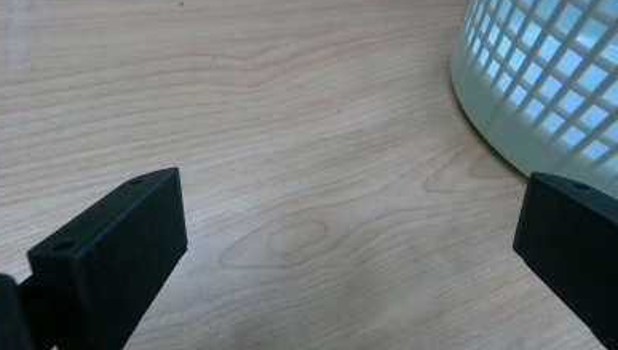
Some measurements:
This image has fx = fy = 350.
[request] I need to know if the surface at (x=261, y=10) is closer than 10 cm to the camera.
A) No
B) Yes
[reply] A
[request] Ranking the surface at (x=594, y=322) and the surface at (x=393, y=139) by distance from the camera, which comes out farther?
A) the surface at (x=594, y=322)
B) the surface at (x=393, y=139)
[reply] B
[request] how far away is the surface at (x=5, y=95) from the camera in this shot
A) 17 cm
B) 27 cm
C) 11 cm
D) 7 cm
[reply] A
[request] I want the one farther from the camera, the surface at (x=585, y=163) or the surface at (x=142, y=261).
A) the surface at (x=585, y=163)
B) the surface at (x=142, y=261)
[reply] A
[request] Measure the surface at (x=5, y=95) to the surface at (x=165, y=77), straight line.
A) 2 cm
B) 4 cm
C) 7 cm
[reply] C
[request] distance from camera to the surface at (x=165, y=77)?
A) 11 cm
B) 33 cm
C) 7 cm
D) 19 cm
[reply] D
